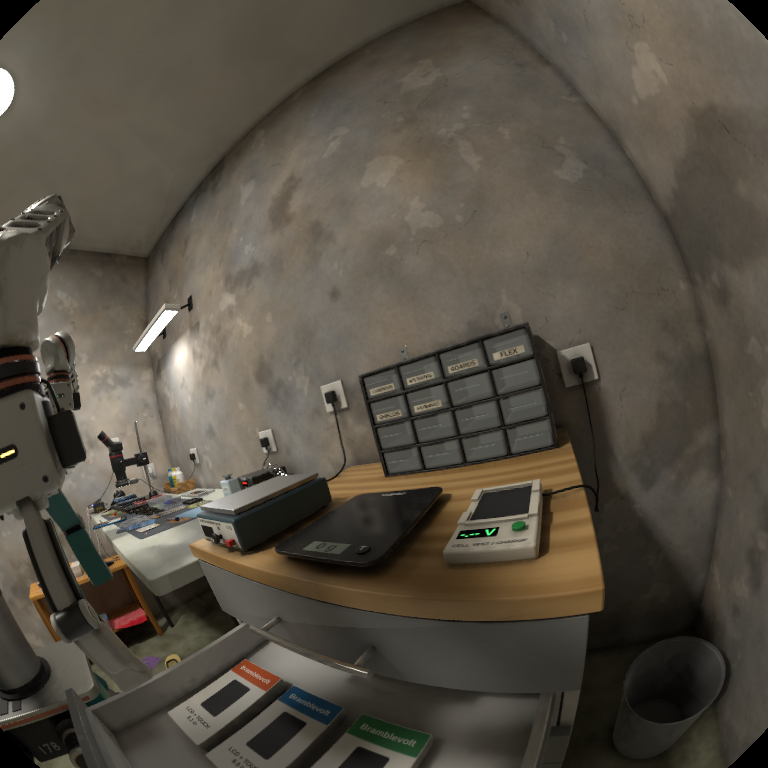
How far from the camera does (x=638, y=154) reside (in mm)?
411

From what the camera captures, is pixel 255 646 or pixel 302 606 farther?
pixel 255 646

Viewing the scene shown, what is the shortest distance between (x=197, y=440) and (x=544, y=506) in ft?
5.299

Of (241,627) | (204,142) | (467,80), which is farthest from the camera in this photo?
(204,142)

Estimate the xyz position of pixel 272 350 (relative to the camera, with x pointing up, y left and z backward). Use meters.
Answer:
(0.120, 0.399, -1.059)

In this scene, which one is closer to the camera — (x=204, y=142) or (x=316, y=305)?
(x=316, y=305)

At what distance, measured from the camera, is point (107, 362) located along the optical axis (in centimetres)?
141.3

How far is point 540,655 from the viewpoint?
0.170 m

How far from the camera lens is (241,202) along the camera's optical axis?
3.691ft

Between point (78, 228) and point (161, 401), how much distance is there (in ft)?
4.292

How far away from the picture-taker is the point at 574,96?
48.4 cm

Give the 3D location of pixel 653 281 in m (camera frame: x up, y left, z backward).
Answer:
(0.235, -0.617, -0.494)

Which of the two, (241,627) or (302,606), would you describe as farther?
(241,627)

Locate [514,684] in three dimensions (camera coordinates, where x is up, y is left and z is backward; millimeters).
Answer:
(-290, -126, -180)

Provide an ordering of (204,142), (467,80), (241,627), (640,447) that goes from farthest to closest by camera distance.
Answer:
(204,142), (467,80), (640,447), (241,627)

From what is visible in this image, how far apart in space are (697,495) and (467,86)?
1322mm

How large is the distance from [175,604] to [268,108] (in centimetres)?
287.5

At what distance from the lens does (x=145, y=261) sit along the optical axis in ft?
5.679

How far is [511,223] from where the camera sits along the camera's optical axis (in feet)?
2.120

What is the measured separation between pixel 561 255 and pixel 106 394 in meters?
2.289

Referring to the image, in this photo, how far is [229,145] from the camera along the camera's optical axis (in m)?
1.153

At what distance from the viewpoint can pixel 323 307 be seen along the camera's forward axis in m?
0.933

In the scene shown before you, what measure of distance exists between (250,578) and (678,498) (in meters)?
0.921
